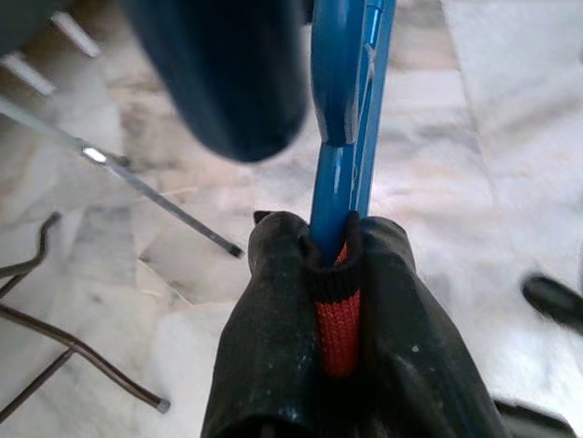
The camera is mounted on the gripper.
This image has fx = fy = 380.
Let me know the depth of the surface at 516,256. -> Depth: 30.5in.
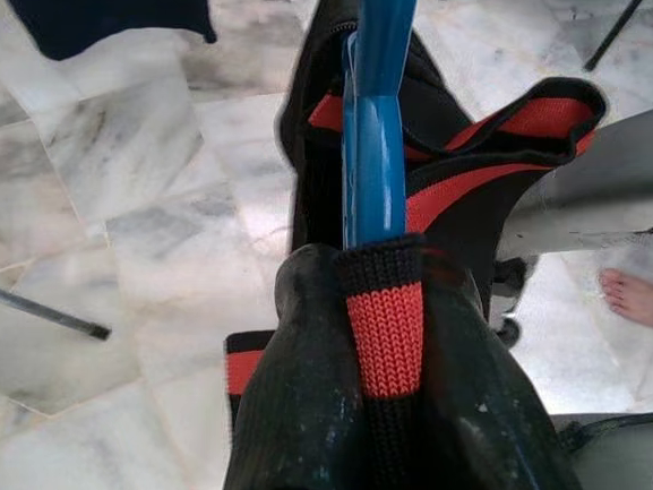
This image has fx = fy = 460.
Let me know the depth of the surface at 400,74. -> Depth: 3.0in.
